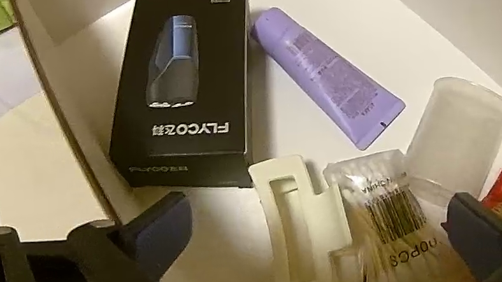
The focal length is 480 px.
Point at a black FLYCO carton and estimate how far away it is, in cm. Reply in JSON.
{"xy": [183, 86], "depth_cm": 27.1}
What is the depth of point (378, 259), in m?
0.24
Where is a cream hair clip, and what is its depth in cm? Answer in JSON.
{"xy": [299, 226], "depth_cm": 25.0}
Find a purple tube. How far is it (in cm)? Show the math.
Location: (323, 74)
Opposite edges: (259, 13), (384, 129)
Size in the image = √((384 - 259)² + (129 - 13)²) = 171 px
Physical size ≈ 11.4 cm
Distance = focal length · physical size / size in the image = 480 · 11.4 / 171 = 32.0 cm
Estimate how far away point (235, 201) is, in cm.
28.1
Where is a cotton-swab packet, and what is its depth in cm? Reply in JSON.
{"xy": [387, 221], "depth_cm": 24.0}
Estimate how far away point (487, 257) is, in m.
0.11
